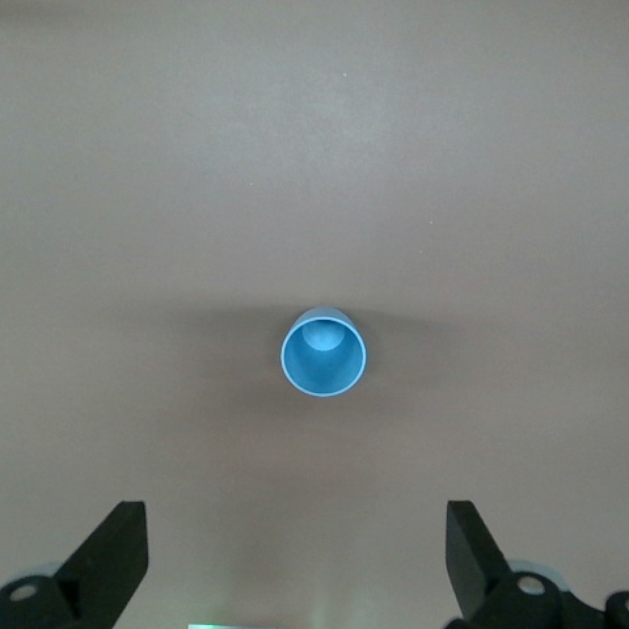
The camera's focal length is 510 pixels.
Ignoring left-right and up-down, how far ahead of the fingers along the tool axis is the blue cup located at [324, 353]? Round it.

For the fingertips to be even with the blue cup located at [324, 353], the arm must advance 16 inches.

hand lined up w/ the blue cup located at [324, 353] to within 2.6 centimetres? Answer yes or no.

Yes.

